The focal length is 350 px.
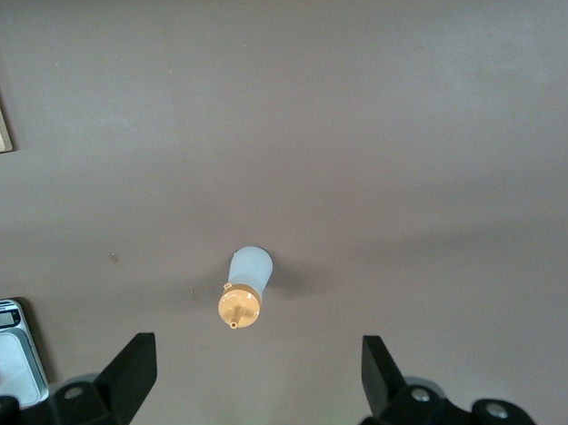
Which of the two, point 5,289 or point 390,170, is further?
point 5,289

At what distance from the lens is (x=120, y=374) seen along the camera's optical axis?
0.382 feet

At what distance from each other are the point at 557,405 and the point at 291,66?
30.80 inches

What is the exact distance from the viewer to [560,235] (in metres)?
0.58

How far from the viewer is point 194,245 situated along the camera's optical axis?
0.60 m

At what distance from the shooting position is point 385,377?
0.12 metres

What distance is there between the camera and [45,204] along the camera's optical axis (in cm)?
58.5

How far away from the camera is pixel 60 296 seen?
620mm

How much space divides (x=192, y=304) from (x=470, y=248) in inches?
19.29

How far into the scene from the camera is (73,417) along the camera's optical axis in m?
0.10

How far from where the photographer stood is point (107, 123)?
55.6 cm

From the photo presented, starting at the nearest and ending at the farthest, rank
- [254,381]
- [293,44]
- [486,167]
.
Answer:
[293,44] < [486,167] < [254,381]

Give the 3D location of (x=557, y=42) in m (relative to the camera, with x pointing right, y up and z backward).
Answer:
(0.408, 0.254, -0.522)

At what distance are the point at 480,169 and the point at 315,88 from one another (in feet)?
0.97

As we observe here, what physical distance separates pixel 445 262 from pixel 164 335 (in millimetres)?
514

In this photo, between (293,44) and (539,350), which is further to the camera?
(539,350)

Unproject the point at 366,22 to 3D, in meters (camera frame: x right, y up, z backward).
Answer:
(0.123, 0.283, -0.520)

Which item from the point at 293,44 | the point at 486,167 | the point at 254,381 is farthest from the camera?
the point at 254,381

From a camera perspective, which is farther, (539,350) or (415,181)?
(539,350)

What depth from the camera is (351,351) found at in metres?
0.64

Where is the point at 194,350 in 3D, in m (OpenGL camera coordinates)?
(-0.163, -0.254, -0.639)

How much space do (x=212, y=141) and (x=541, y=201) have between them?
546mm

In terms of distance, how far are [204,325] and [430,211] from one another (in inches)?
17.30
